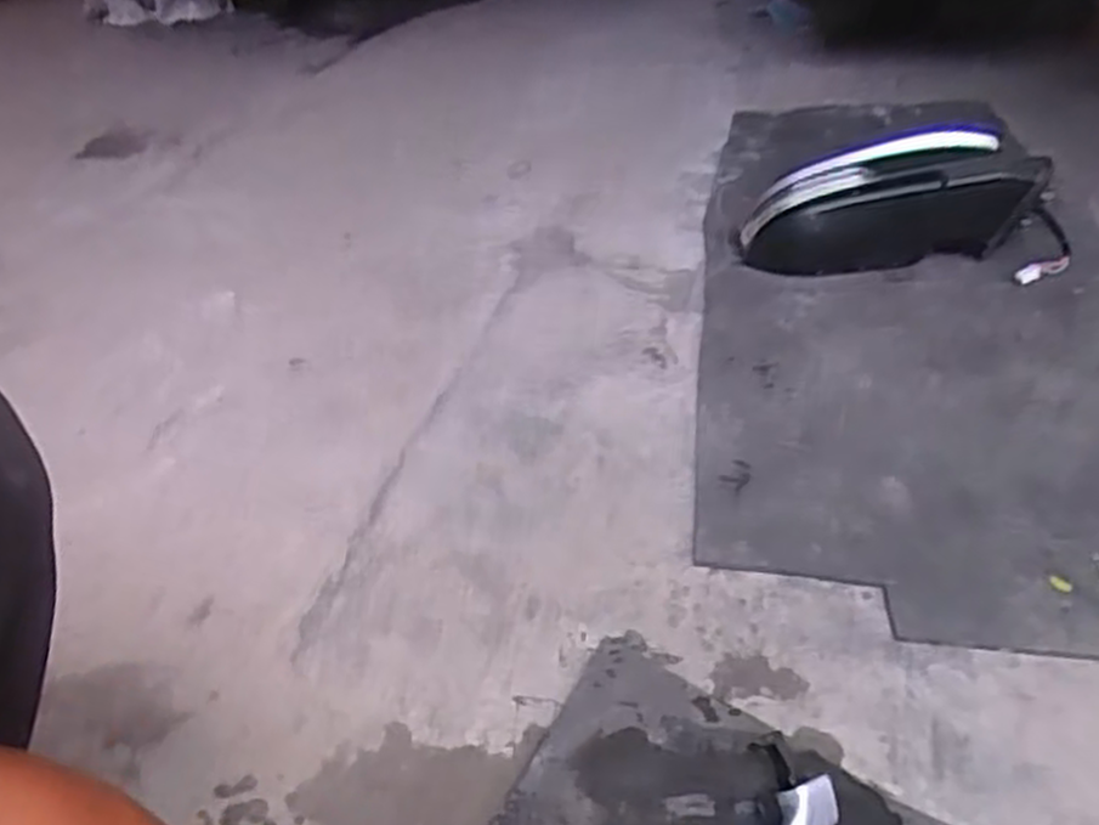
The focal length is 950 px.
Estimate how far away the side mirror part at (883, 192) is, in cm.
116.6
